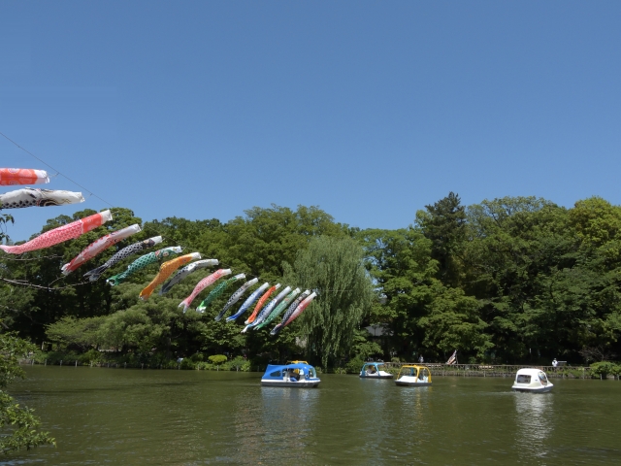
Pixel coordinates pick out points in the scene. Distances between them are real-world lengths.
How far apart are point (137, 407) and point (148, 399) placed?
2.97 m

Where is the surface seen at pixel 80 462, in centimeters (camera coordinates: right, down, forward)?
(-580, 577, 1439)

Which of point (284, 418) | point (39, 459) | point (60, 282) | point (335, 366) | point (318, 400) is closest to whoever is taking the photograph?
point (39, 459)

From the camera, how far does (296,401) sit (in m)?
28.0

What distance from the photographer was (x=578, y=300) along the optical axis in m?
49.8

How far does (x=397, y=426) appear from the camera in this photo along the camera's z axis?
20688 mm

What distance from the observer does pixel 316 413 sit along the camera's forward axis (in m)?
23.9

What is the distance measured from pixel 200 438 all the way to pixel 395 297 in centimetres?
3883

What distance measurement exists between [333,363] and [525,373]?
18066mm

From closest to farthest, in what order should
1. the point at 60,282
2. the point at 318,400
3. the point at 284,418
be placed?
1. the point at 284,418
2. the point at 318,400
3. the point at 60,282

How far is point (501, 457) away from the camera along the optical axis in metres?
15.8

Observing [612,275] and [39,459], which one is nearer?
[39,459]

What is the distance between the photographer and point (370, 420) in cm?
2189

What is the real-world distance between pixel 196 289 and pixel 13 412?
1881cm

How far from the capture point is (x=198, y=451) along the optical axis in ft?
51.6

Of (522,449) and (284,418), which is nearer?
(522,449)

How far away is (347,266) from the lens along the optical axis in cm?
4809

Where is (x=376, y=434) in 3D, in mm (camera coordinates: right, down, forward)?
(2207, 6684, 18984)

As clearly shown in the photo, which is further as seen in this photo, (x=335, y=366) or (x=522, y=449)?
(x=335, y=366)

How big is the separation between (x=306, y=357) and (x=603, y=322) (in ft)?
85.9

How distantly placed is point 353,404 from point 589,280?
112 feet

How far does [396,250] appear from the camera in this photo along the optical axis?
5903cm

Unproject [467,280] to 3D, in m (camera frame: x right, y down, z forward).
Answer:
(17.20, 5.16, 62.75)
